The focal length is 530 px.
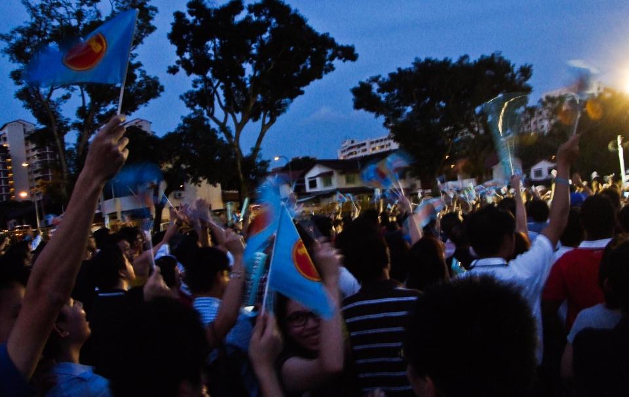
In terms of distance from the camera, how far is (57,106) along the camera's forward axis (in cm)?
1744

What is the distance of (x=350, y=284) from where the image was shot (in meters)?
3.53

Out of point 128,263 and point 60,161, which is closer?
point 128,263

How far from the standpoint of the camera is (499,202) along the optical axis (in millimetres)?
7402

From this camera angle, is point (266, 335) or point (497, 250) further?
point (497, 250)

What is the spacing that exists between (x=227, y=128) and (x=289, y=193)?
20.1 meters

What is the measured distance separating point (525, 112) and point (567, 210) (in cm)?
568

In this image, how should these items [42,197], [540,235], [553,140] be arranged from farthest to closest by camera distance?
[42,197]
[553,140]
[540,235]

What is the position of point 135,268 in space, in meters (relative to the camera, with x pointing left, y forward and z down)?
(1.75, 5.14, 0.69)

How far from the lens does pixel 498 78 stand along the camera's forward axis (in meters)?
30.5

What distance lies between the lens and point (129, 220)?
50.7 feet

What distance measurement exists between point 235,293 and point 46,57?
53.7 inches

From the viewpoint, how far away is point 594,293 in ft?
10.1

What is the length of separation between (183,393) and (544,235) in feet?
7.66

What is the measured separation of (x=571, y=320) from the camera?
3193 millimetres

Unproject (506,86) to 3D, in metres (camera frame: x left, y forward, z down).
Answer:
(-11.19, 30.67, -6.54)

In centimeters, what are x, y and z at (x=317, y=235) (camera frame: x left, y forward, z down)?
(-3, 562, 39)

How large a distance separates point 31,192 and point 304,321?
166 ft

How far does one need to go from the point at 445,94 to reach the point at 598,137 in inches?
493

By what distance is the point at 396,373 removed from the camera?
2.41 m

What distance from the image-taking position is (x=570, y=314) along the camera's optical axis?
3209 mm

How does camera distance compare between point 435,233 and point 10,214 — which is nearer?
point 435,233

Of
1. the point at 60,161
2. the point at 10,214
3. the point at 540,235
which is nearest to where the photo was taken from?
the point at 540,235
